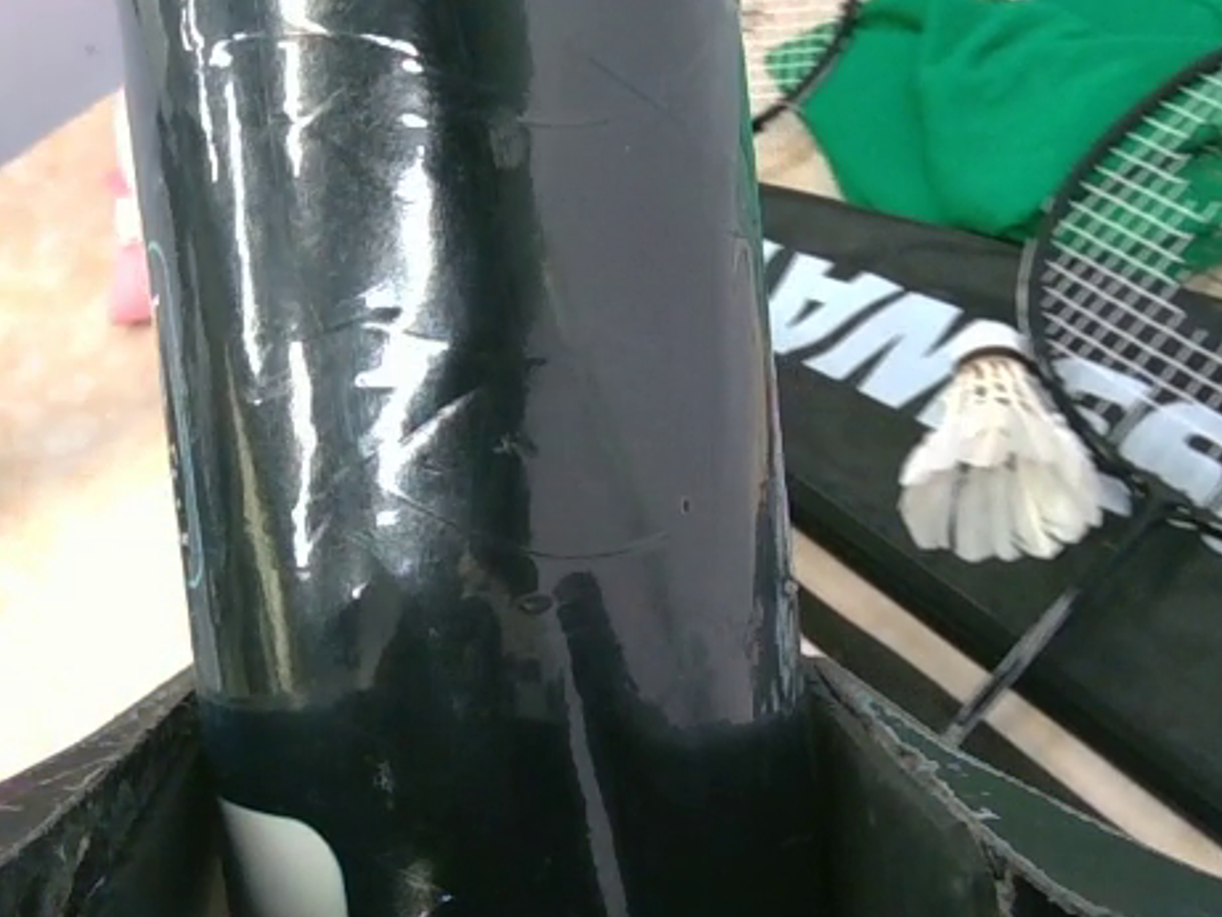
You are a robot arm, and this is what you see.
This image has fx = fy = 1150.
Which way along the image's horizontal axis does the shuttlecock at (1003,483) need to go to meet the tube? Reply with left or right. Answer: left
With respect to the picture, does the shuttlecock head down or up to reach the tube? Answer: up
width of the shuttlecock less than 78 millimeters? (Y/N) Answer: Y
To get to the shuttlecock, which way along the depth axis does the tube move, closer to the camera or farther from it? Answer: farther
